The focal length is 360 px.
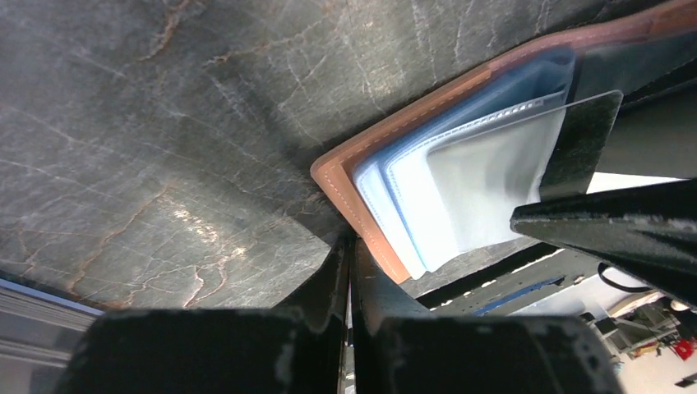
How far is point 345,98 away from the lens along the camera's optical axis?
9.3cm

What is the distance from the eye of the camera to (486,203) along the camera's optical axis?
140mm

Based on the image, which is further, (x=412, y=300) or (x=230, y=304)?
(x=230, y=304)

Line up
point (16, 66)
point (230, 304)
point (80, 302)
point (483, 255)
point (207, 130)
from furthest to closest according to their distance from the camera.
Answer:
point (483, 255) → point (230, 304) → point (80, 302) → point (207, 130) → point (16, 66)

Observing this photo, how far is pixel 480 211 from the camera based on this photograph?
143mm

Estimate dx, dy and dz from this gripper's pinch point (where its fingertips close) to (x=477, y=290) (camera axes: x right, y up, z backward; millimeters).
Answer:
(93, -50, -114)

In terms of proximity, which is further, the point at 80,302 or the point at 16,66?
the point at 80,302

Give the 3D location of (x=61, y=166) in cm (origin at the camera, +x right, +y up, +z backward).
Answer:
(-6.8, 0.8, -8.1)

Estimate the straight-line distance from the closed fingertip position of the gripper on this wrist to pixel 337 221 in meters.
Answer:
0.018

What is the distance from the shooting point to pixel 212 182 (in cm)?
10.0

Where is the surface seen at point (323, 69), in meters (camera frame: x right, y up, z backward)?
(-0.007, 0.031, -0.085)

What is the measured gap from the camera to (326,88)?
8.9 cm

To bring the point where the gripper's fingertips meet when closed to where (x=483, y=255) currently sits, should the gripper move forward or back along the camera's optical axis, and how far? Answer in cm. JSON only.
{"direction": "forward", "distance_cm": 6.4}

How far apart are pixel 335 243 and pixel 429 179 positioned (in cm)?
4.7

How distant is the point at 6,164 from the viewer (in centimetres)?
7.7

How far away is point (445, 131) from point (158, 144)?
0.078 metres

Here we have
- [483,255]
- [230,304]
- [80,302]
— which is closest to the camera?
[80,302]

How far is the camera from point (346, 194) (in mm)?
120

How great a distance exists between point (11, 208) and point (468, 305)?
0.279 metres

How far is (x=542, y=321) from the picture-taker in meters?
0.033

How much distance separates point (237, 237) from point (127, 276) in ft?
0.127

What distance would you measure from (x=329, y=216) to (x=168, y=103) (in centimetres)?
6.7

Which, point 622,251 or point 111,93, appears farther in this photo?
point 622,251

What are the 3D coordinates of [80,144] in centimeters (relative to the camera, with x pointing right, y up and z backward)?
(-6.1, 1.2, -7.9)

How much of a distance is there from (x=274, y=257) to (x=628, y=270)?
0.119 m

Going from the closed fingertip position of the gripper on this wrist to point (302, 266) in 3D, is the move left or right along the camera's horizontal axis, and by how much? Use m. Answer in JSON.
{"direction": "left", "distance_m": 0.020}

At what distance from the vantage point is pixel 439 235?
0.149 meters
